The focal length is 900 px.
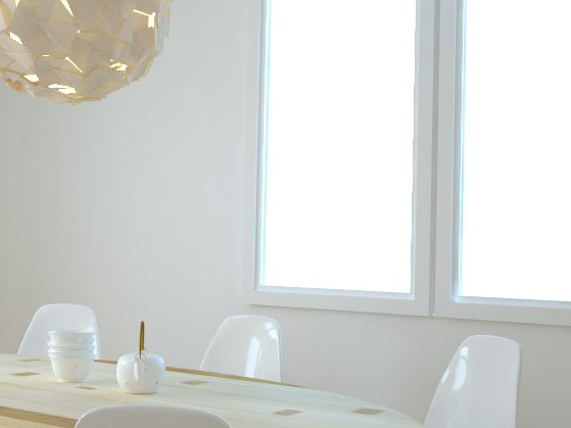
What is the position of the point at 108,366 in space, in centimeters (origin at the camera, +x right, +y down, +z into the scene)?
(-63, 55, 320)

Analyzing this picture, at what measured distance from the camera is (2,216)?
5222mm

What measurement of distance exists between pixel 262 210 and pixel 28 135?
66.1 inches

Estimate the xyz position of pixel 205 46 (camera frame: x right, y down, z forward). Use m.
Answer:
(-0.40, -0.84, 4.55)

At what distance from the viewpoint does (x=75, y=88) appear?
8.56ft

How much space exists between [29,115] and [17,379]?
2671 millimetres

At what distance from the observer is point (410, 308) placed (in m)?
3.90

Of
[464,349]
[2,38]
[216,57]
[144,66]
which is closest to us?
[2,38]

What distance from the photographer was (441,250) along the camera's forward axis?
3843mm

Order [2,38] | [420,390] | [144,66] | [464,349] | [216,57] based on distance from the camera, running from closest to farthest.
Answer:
[2,38]
[144,66]
[464,349]
[420,390]
[216,57]

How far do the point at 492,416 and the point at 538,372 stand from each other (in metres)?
0.85

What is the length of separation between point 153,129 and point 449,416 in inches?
91.7

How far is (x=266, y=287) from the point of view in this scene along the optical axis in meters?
4.27

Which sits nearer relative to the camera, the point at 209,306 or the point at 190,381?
the point at 190,381

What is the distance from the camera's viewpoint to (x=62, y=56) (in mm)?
2486

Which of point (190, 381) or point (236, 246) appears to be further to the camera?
point (236, 246)

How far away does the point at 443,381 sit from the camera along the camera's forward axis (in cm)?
309

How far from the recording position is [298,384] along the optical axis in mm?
4196

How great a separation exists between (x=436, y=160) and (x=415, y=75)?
380 mm

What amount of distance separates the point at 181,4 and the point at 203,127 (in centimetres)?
66

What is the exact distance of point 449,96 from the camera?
3.86 metres

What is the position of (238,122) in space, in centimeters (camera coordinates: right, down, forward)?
(-23, -45, 443)

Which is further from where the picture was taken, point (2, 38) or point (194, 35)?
point (194, 35)
